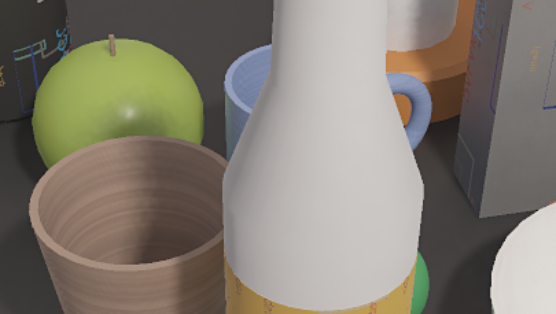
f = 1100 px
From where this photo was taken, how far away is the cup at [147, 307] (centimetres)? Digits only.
38.7

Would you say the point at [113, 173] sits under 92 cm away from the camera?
yep

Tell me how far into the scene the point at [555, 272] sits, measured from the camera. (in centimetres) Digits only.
46.4

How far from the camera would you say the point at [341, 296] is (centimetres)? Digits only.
31.6

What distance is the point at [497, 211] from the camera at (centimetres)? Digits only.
52.7

